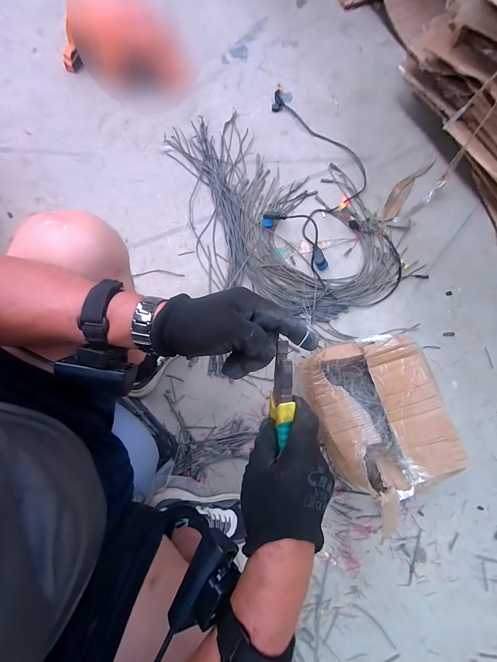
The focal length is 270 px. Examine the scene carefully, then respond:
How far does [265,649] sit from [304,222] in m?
0.820

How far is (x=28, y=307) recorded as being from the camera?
241mm

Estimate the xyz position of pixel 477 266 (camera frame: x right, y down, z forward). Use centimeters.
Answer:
(63.6, -18.1, 74.0)

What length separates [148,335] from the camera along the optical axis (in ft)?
0.808

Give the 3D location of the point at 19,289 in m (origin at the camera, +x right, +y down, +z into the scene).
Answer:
(-0.207, -0.038, 0.241)

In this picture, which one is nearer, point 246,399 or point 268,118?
point 246,399

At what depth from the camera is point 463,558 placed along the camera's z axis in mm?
591

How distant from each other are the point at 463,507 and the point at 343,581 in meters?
0.327

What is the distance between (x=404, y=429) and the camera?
567 mm

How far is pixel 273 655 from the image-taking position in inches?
7.64

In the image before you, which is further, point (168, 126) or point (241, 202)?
point (168, 126)

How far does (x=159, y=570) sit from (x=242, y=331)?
1.136 feet

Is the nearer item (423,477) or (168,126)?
(423,477)

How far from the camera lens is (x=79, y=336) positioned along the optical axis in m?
0.255

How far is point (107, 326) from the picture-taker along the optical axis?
9.81 inches

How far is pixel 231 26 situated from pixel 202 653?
164.3 cm

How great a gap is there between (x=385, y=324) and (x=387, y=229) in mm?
280

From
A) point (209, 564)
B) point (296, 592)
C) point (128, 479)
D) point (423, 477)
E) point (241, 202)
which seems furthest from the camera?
point (241, 202)

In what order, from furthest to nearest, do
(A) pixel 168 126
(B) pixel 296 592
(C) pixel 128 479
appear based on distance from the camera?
(A) pixel 168 126 → (C) pixel 128 479 → (B) pixel 296 592

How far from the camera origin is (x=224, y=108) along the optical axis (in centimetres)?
91.1

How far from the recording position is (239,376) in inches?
11.09

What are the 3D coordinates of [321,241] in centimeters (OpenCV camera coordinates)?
(21.5, -26.2, 77.6)

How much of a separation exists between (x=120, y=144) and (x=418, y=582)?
1.446 m
